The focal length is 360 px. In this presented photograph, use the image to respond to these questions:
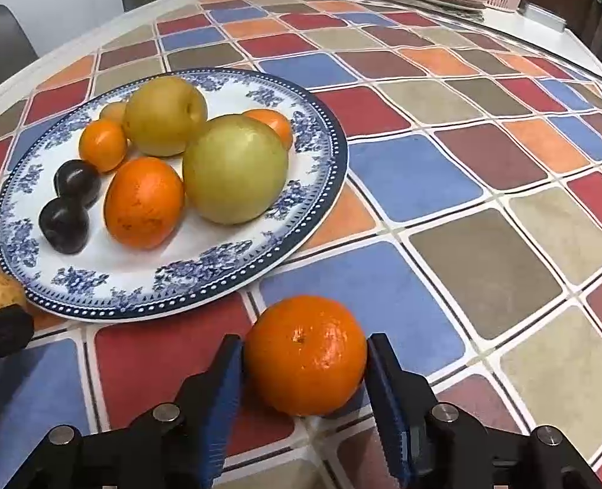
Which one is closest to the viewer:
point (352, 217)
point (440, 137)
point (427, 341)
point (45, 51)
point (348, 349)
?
point (348, 349)

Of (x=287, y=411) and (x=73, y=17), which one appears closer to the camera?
(x=287, y=411)

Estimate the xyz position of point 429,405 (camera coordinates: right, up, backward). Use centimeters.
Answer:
(3.2, -4.0, -8.1)

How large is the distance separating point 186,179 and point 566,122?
35.1 centimetres

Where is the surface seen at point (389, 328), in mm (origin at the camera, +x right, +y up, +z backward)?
(37, -35, -145)

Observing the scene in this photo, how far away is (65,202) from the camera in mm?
151

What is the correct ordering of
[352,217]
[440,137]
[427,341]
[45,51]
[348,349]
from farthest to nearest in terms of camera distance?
1. [45,51]
2. [440,137]
3. [352,217]
4. [427,341]
5. [348,349]

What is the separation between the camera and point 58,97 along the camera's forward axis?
283mm

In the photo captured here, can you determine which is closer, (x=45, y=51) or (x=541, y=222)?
(x=541, y=222)

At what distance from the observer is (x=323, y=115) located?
218mm

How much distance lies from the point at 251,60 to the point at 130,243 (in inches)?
9.29

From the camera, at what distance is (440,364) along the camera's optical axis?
13.4cm

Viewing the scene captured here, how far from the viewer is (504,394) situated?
0.407 feet

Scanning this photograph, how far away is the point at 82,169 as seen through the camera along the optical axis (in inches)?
6.55

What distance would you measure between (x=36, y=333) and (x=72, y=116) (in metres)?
0.177

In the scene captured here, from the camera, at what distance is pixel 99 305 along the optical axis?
0.132 m

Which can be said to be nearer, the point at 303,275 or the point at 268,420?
the point at 268,420

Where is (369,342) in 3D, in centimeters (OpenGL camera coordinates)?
(2.2, -3.2, -11.5)

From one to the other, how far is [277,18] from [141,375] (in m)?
0.443

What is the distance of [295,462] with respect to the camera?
0.361 feet

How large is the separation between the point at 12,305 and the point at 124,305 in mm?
47

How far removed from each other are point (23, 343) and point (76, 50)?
449 mm

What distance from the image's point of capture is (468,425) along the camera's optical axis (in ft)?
0.228
